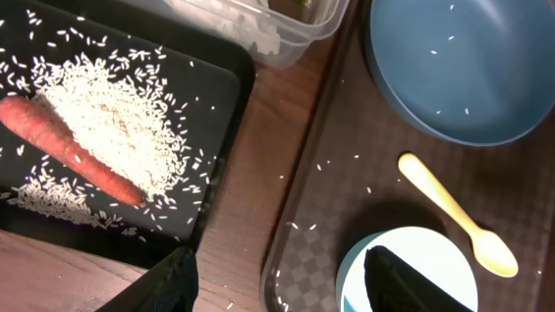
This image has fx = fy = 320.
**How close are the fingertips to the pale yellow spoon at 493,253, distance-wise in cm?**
Approximately 31.5 centimetres

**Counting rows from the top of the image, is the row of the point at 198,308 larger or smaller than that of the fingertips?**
Larger

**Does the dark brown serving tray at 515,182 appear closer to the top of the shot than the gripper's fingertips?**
Yes

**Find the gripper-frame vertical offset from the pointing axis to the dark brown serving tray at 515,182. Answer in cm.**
10.6 centimetres down

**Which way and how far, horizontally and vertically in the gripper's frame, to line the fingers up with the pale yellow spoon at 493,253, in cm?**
21.4 centimetres to the right and 15.8 centimetres down

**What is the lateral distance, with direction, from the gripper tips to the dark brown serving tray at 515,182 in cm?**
25.1 centimetres to the right

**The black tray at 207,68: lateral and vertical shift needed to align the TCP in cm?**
6.4 centimetres to the left and 1.2 centimetres up

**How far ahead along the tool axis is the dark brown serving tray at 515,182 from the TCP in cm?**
Approximately 21.5 centimetres

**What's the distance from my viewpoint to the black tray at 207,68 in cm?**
Approximately 29.1 centimetres

